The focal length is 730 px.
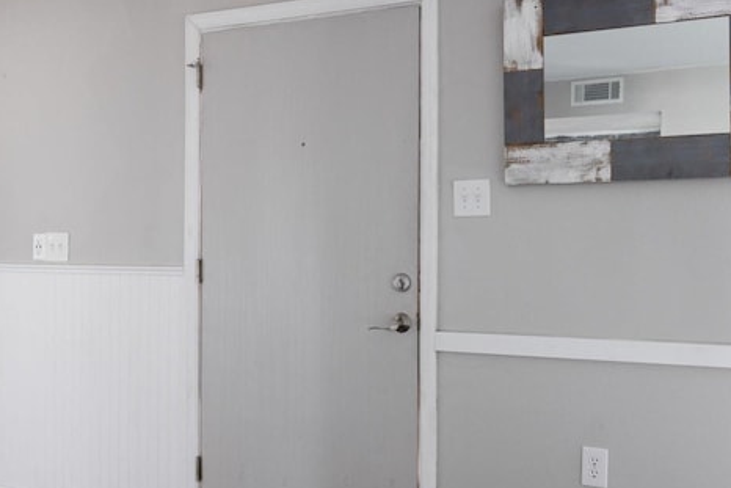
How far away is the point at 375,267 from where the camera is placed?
250 cm

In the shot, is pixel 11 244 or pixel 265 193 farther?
pixel 11 244

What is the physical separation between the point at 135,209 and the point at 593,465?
1.92 m

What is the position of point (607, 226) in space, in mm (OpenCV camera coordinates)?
(728, -52, 2188)

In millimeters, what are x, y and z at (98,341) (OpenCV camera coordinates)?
(-1076, 392, 2981)

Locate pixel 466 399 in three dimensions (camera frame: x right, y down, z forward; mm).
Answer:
(328, 503, 2370)

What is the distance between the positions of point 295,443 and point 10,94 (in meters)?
1.95

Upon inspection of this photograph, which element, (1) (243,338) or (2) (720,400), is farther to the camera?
(1) (243,338)

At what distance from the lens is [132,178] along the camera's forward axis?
2.92 meters

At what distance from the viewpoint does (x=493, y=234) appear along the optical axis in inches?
91.8

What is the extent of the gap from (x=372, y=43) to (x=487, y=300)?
953 mm

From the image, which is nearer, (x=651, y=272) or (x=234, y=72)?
(x=651, y=272)

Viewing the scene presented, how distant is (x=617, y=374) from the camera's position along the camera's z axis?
2.18 meters

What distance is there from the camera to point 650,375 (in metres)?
2.14

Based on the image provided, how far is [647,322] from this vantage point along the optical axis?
2.14 m

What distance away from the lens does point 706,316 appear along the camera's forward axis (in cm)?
208

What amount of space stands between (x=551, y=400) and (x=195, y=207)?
57.9 inches

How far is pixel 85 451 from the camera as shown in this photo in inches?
118

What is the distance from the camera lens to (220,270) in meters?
2.77

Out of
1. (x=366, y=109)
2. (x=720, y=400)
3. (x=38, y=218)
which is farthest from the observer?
(x=38, y=218)

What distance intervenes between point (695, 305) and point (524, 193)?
595mm

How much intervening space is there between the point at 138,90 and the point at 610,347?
2007 mm

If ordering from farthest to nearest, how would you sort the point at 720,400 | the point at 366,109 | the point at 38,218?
the point at 38,218 > the point at 366,109 > the point at 720,400
